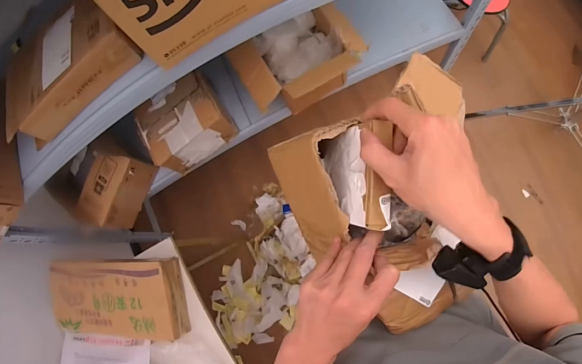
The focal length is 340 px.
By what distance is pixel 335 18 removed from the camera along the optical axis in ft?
2.383

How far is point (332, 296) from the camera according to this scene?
30.6 centimetres

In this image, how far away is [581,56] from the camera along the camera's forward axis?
1.281 meters

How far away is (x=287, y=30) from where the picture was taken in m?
0.779

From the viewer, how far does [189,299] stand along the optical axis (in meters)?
0.818

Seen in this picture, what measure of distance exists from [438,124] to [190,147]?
2.160 ft

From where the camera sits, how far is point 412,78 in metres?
0.373

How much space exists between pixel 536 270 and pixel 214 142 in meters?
0.765

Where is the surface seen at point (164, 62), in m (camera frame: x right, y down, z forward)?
(-0.203, -0.177, 0.473)

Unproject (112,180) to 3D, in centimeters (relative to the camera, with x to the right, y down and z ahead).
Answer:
(-46.9, -0.2, 78.8)

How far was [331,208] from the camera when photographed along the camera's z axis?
369 mm

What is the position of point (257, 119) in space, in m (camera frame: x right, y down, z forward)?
(-0.094, -0.168, 0.910)

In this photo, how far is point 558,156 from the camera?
1.269 meters

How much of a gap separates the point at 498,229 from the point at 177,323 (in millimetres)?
732

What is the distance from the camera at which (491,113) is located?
1.424 m

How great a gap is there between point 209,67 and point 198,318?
691mm

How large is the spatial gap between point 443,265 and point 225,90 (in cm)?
79.8
